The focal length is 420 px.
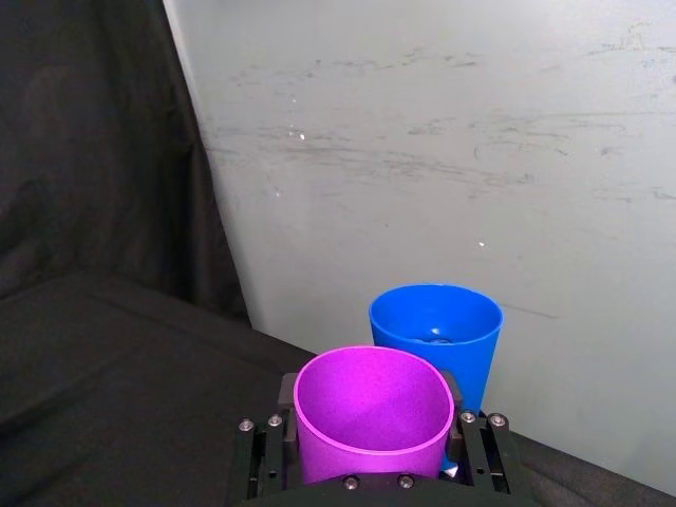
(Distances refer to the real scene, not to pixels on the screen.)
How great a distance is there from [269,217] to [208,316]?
1.126 ft

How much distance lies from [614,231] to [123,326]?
629 millimetres

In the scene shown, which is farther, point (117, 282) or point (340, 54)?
point (117, 282)

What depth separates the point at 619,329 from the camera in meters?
0.519

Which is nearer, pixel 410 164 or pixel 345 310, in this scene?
pixel 410 164

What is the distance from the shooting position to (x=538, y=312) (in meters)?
0.579

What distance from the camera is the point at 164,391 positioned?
435mm

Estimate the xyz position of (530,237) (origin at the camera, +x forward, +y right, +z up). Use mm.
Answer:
(543, 254, 23)

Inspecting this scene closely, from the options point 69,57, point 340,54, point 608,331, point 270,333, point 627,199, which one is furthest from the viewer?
point 270,333

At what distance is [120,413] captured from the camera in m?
0.410

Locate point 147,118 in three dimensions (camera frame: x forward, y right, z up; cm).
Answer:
(77.5, -35.6, 25.4)

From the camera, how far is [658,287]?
18.68 inches

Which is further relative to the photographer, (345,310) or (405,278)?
(345,310)

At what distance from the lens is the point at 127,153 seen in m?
0.754

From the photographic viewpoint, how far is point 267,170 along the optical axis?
812mm

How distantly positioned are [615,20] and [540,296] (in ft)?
1.082

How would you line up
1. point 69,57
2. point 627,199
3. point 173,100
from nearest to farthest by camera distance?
point 627,199 → point 69,57 → point 173,100

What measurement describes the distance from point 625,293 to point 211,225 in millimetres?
754

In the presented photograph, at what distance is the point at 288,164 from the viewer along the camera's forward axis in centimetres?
77.0

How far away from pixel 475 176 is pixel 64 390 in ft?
1.822

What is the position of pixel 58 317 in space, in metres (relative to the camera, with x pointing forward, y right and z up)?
(0.596, -0.403, -0.091)

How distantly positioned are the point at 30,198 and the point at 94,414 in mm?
435

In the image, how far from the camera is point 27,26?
0.618 meters
